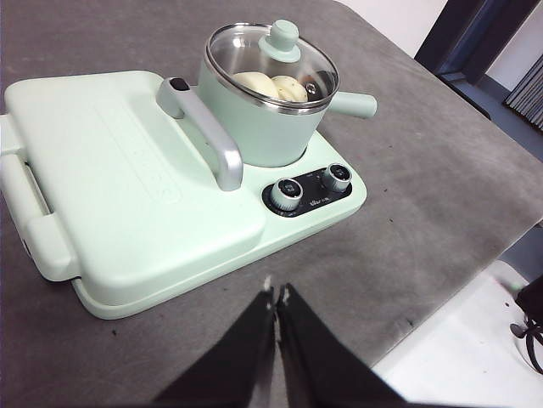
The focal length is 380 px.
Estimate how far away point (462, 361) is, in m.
0.436
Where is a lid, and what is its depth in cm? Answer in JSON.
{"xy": [272, 51], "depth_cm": 41.6}
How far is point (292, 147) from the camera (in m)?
0.454
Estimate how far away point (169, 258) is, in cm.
30.4
